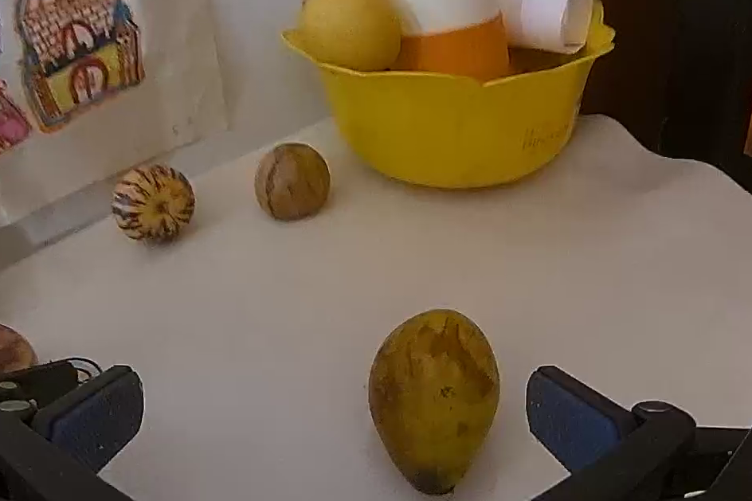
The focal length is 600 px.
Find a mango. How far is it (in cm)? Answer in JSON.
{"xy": [433, 398], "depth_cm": 20.7}
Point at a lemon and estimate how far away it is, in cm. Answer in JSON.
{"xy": [350, 24], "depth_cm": 31.4}
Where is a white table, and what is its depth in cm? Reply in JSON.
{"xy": [607, 285], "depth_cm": 29.7}
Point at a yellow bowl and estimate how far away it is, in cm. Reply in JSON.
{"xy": [456, 134], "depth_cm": 32.9}
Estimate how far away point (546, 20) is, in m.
0.347
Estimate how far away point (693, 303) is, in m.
0.275
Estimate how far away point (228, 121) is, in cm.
43.6
